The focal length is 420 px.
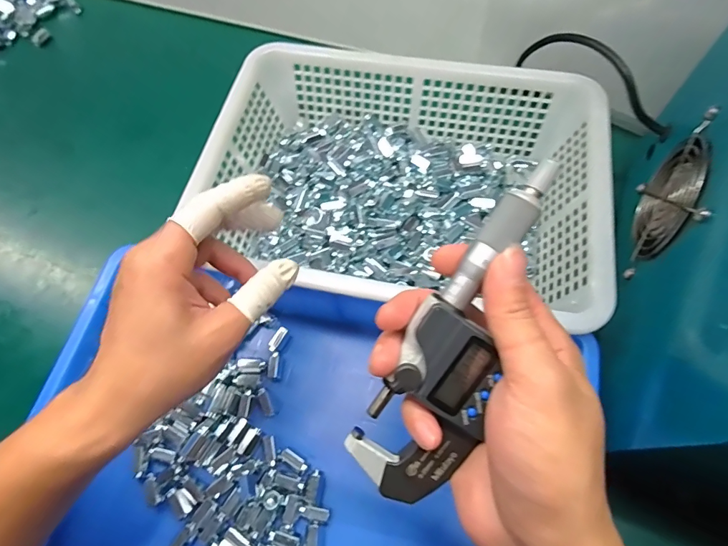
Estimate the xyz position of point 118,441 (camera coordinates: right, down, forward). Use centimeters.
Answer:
(-12.1, 8.3, 20.8)

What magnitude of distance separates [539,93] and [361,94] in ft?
0.534

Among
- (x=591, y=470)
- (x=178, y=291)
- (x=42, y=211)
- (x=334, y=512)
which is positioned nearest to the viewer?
(x=591, y=470)

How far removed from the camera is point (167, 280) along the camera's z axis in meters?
0.205

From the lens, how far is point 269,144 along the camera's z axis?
0.414 m

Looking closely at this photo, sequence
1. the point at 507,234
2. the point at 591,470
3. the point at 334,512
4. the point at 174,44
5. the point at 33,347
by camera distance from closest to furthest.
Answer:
the point at 591,470
the point at 507,234
the point at 334,512
the point at 33,347
the point at 174,44

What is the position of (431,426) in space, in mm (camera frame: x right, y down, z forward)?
(30, 68, 185)

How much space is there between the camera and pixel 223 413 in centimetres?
32.7

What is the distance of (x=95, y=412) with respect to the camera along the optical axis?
0.666 feet

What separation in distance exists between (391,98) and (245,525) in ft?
1.241

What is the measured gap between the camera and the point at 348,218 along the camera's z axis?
37.7cm

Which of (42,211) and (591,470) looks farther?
(42,211)

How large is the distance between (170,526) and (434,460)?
0.219 m

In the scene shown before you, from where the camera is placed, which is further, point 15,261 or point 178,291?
point 15,261

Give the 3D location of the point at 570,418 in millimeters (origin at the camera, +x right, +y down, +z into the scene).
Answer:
(74, 52, 150)

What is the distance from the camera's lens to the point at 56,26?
546 mm

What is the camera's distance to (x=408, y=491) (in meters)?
0.199

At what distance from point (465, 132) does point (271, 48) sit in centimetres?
20.0

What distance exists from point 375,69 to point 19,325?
0.391 metres

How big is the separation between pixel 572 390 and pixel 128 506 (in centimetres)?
31.7

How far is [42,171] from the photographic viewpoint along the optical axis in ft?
1.443

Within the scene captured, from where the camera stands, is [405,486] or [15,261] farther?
[15,261]

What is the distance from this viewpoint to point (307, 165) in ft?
1.306
